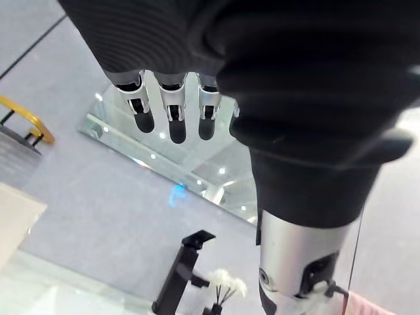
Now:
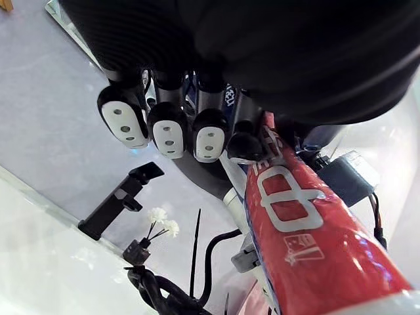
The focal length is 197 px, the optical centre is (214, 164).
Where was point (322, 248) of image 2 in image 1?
out of view
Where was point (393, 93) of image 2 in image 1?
on the gripper
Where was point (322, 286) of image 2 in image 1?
on the gripper
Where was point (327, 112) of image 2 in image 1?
on the gripper
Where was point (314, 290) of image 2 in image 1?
on the gripper
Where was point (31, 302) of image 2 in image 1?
out of view
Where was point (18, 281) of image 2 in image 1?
out of view
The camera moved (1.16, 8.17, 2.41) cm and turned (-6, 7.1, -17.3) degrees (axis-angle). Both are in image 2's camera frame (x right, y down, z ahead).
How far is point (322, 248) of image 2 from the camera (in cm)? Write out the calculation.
In image 1: out of view, so can't triangulate
Estimated depth ~ 6.3 cm
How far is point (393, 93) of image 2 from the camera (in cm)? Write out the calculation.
In image 1: it moves with the camera, so can't triangulate
Estimated depth ~ 5.4 cm
